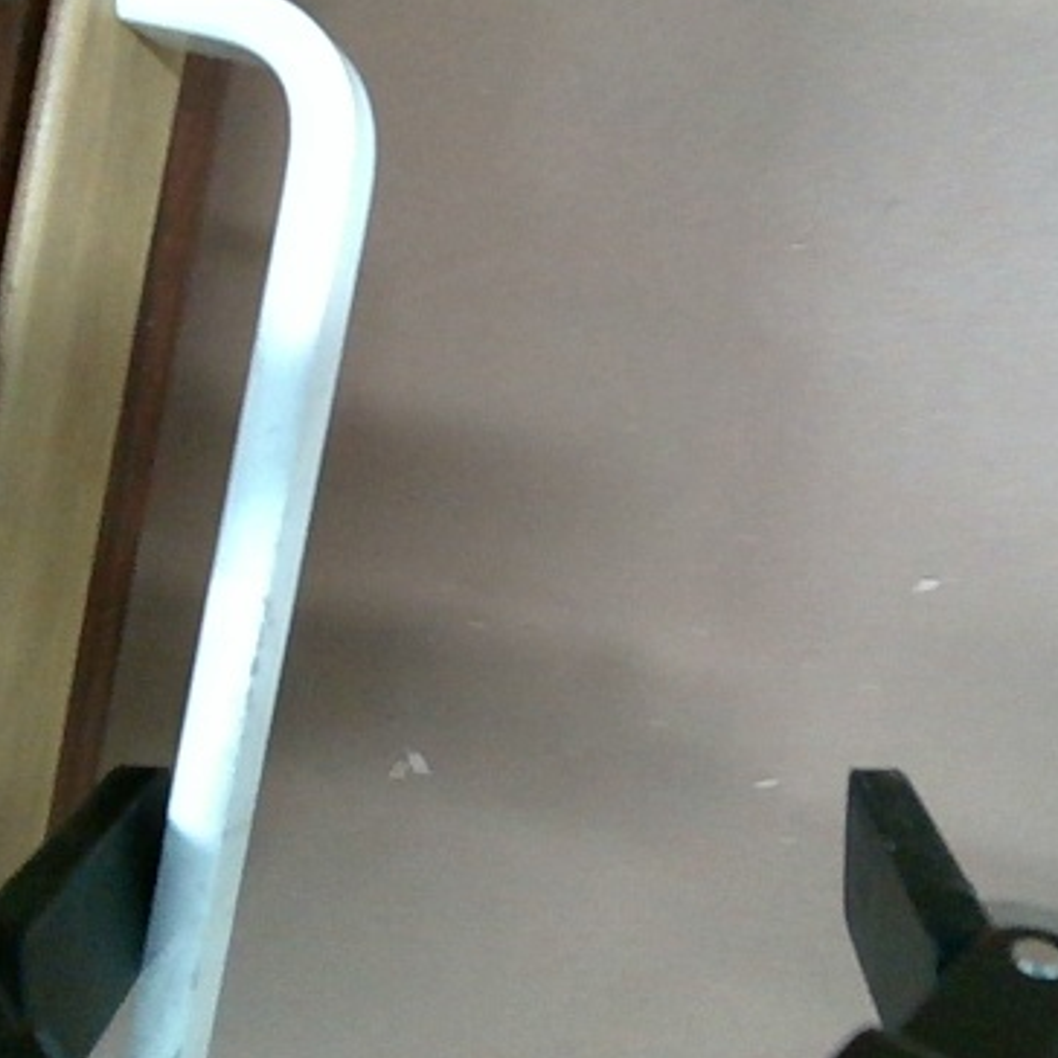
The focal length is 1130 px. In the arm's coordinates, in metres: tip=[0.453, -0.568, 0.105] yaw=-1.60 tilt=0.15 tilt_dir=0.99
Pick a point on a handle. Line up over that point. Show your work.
Handle: pixel (190, 10)
Going straight down, the gripper lands at: (602, 651)
Gap right in the picture ≈ -0.031 m
Gap up in the picture ≈ 0.110 m
Picture right, in the arm's axes = (cos(yaw), sin(yaw)) = (cos(-1.60), sin(-1.60)) = (-0.029, -1.000)
Picture up, in the arm's axes = (-sin(yaw), cos(yaw)) = (1.000, -0.029)
Move = gap right * picture right + gap up * picture up = -0.031 * (-0.029, -1.000) + 0.110 * (1.000, -0.029) = (0.111, 0.028) m
Target = tip + move = (0.453, -0.568) + (0.111, 0.028) = (0.564, -0.540) m
Length of the move = sqrt(0.111^2 + 0.028^2) = 0.114 m
Lined up before the move (within 0.02 m)? 0.114 >= 0.02, so no
